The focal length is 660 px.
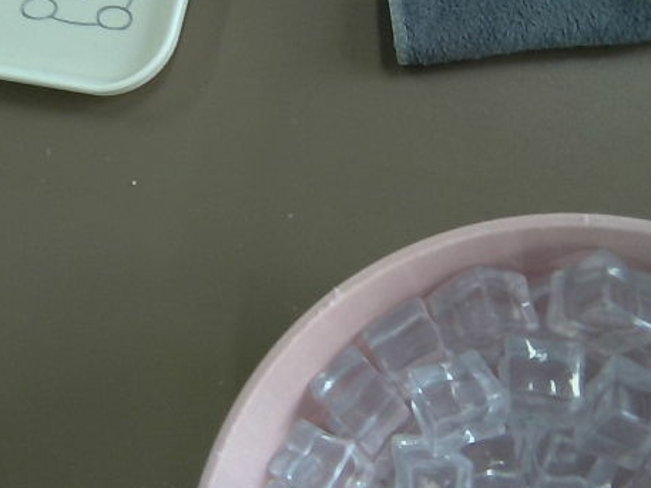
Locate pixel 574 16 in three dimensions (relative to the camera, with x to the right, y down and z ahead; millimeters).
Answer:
(102, -93, 267)

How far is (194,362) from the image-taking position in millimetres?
284

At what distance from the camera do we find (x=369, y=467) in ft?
0.694

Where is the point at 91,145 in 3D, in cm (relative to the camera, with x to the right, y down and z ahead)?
(-11.0, -4.6, 30.5)

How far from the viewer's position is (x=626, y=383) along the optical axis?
0.204 meters

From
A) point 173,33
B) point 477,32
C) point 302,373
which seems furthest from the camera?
point 173,33

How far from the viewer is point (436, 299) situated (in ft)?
0.646

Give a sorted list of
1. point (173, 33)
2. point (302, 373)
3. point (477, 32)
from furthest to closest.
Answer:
1. point (173, 33)
2. point (477, 32)
3. point (302, 373)

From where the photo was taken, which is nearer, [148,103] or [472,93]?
[472,93]

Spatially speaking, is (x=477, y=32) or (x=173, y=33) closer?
(x=477, y=32)

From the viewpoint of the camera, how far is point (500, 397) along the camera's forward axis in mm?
208

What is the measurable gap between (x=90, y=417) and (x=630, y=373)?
0.701 ft

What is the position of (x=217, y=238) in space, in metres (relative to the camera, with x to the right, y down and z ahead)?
(-0.048, -0.003, 0.290)

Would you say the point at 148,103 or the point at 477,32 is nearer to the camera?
the point at 477,32

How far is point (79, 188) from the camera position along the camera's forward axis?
0.303 m

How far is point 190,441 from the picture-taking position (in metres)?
0.279

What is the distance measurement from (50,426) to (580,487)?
8.41 inches

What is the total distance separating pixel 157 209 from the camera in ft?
0.971

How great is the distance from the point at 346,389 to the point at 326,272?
0.080m

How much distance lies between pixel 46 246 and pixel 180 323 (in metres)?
0.075

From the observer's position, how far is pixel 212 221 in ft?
0.957

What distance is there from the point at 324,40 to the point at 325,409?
16.9 centimetres

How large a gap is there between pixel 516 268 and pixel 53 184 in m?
0.218
